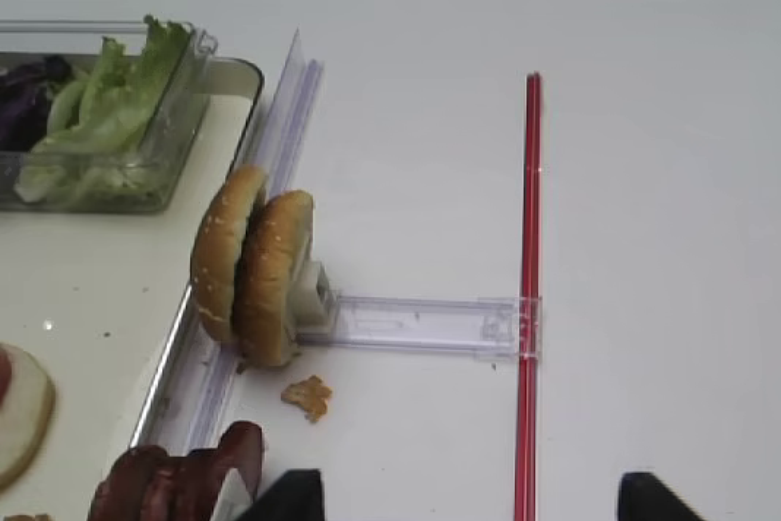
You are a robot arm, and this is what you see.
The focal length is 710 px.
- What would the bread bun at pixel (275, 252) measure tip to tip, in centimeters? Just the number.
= 8.7
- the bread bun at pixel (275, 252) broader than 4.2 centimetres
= Nope.
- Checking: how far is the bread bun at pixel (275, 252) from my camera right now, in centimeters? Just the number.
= 33.2
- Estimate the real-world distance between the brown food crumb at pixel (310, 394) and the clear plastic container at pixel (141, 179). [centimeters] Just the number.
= 17.4
